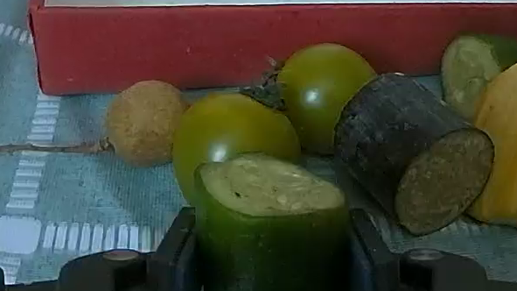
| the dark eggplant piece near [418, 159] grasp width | 31 mm |
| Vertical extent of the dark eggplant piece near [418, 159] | 35 mm |
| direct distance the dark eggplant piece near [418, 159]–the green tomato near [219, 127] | 52 mm |
